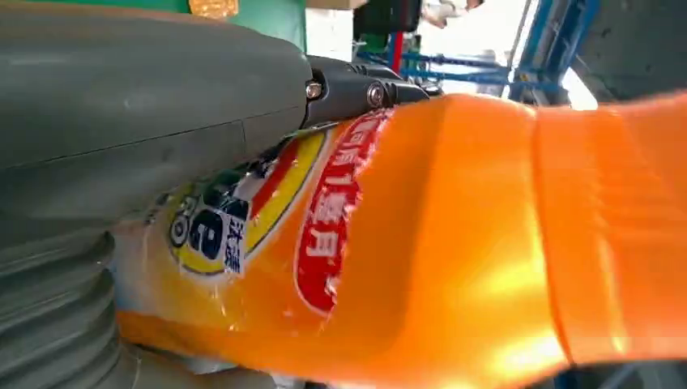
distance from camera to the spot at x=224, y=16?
around 507 millimeters
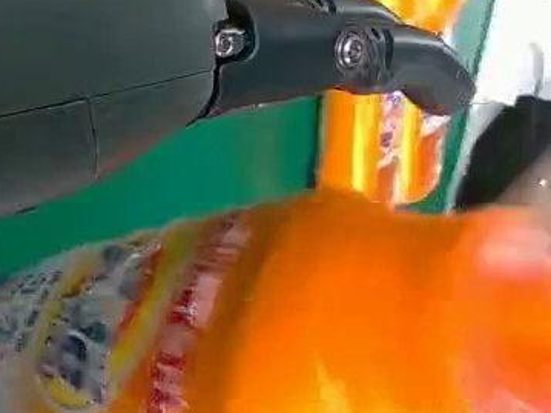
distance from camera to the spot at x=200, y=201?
around 473 millimeters
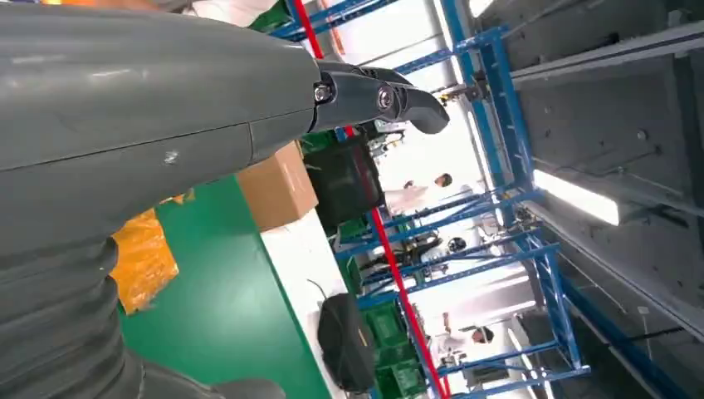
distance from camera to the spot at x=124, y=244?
around 452 millimeters
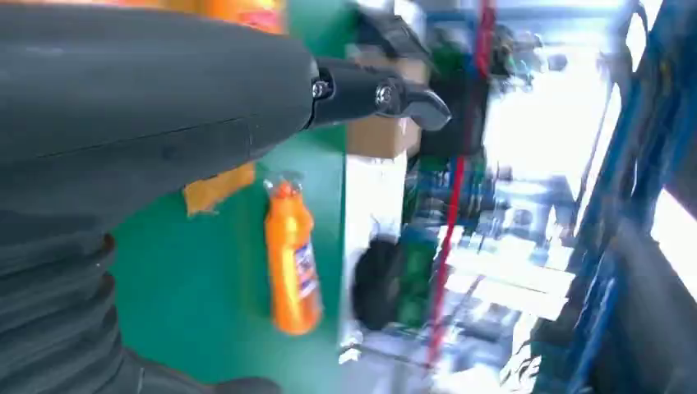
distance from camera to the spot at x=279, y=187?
around 524 millimeters
